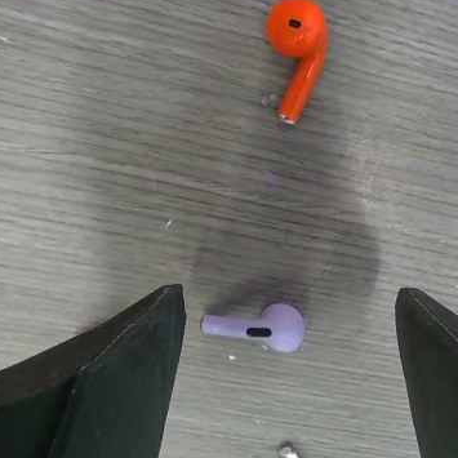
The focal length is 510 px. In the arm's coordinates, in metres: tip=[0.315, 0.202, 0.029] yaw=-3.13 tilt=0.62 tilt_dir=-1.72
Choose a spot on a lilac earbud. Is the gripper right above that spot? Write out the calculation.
Lilac earbud: pixel (281, 328)
Going straight down, the gripper lands at: (284, 279)
Gap right in the picture ≈ -0.001 m
Gap up in the picture ≈ -0.012 m
Picture right, in the arm's axes = (cos(yaw), sin(yaw)) = (cos(-3.13), sin(-3.13)) = (-1.000, -0.012)
Picture up, in the arm's axes = (-sin(yaw), cos(yaw)) = (0.012, -1.000)
Move = gap right × picture right + gap up × picture up = -0.001 × (-1.000, -0.012) + (-0.012) × (0.012, -1.000) = (0.001, 0.012) m
Goal = tip + move = (0.315, 0.202) + (0.001, 0.012) = (0.316, 0.214) m
Length of the move = √(0.001² + 0.012²) = 0.012 m
Lined up (within 0.02 m)? 0.012 < 0.02, so yes
